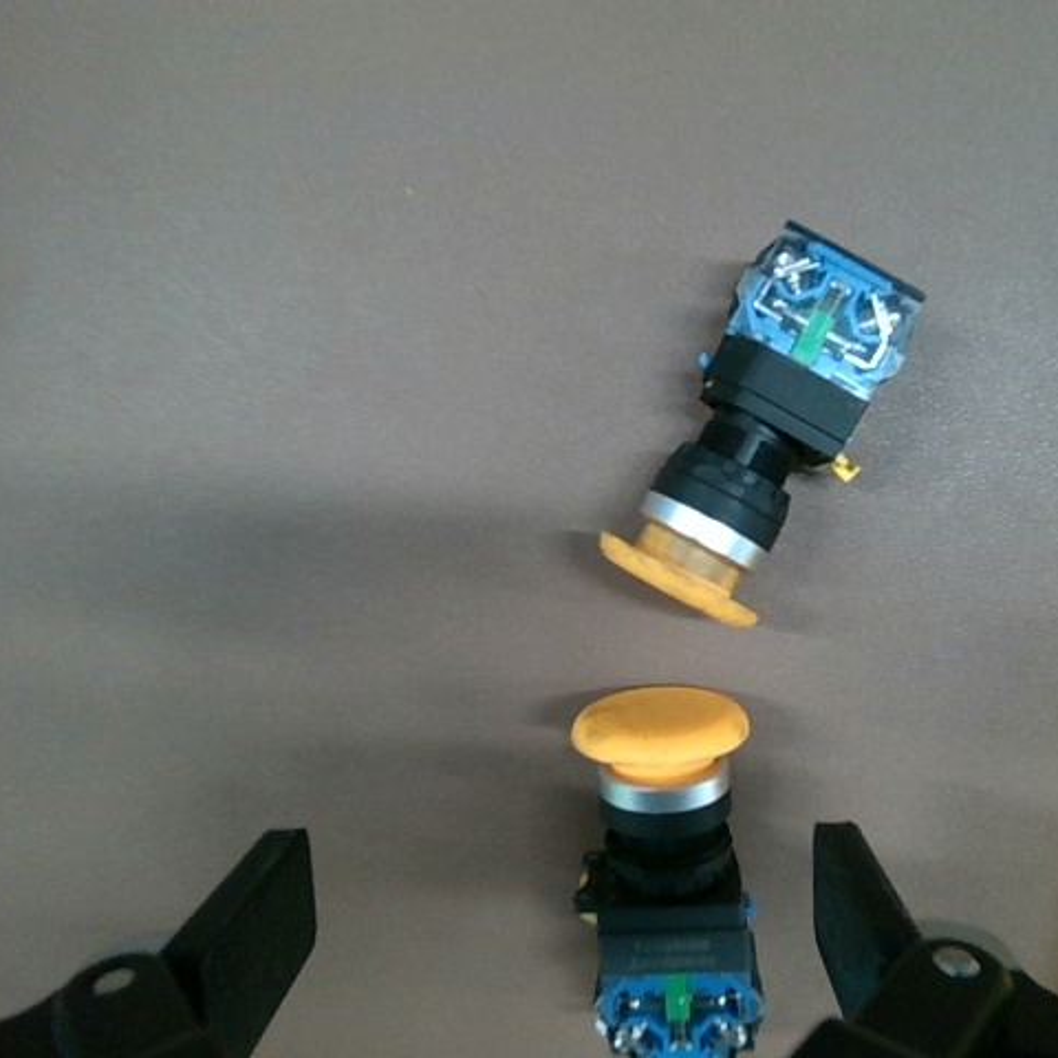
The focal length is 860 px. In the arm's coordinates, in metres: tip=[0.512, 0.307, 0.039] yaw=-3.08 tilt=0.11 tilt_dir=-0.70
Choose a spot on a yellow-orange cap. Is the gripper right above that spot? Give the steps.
Yellow-orange cap: pixel (662, 737)
Spot straight below the gripper: (589, 769)
Offset right in the picture ≈ 0.019 m
Offset up in the picture ≈ 0.016 m
Picture right, in the arm's axes = (cos(yaw), sin(yaw)) = (cos(-3.08), sin(-3.08)) = (-0.998, -0.062)
Picture up, in the arm's axes = (-sin(yaw), cos(yaw)) = (0.062, -0.998)
Move = offset right × picture right + offset up × picture up = 0.019 × (-0.998, -0.062) + 0.016 × (0.062, -0.998) = (-0.018, -0.017) m
Goal = tip + move = (0.512, 0.307) + (-0.018, -0.017) = (0.494, 0.290) m
Distance to move = √((-0.018)² + (-0.017)²) = 0.025 m
Lined up (within 0.02 m)? 0.025 ≥ 0.02, so no
